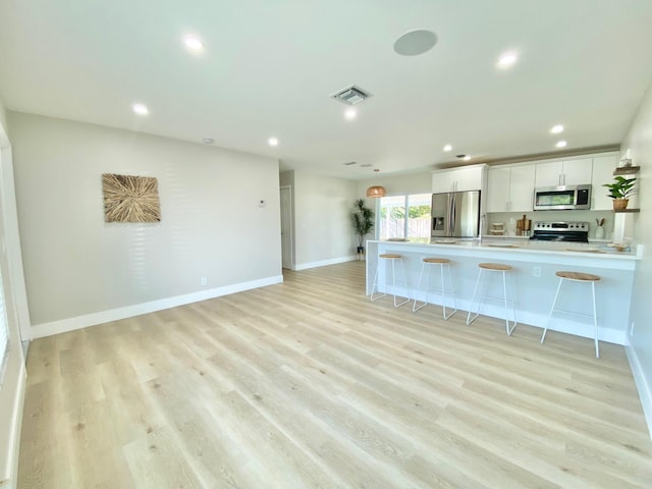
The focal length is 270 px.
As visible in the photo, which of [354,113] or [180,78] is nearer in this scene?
[180,78]

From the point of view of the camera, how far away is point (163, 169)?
3939mm

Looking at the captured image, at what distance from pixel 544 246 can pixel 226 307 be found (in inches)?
181

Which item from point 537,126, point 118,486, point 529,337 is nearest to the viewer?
point 118,486

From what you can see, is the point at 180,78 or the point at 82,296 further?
the point at 82,296

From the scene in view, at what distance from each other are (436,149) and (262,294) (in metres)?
4.01

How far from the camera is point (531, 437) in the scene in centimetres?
166

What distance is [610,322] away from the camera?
2.90 m

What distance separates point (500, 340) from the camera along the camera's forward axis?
2.95m

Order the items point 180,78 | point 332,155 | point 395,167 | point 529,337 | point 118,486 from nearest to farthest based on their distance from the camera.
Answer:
1. point 118,486
2. point 180,78
3. point 529,337
4. point 332,155
5. point 395,167

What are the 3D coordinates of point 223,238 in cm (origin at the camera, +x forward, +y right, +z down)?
(470, -179, -10)

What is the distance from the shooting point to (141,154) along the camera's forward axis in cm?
373

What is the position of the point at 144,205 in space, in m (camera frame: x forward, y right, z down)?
(3.76, -2.54, -0.55)

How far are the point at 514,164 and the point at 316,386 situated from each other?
222 inches

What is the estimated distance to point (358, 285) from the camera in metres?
5.39

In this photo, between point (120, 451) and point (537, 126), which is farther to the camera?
point (537, 126)

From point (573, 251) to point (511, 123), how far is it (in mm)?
1725

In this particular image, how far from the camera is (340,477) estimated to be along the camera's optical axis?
1.41 meters

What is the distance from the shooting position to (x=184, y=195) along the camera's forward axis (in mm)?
4176

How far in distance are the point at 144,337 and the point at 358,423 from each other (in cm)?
265

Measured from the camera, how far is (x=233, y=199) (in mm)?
4777

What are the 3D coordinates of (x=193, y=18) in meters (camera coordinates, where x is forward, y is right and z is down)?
(1.64, -0.81, -1.38)

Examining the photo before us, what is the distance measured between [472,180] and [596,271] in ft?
10.2
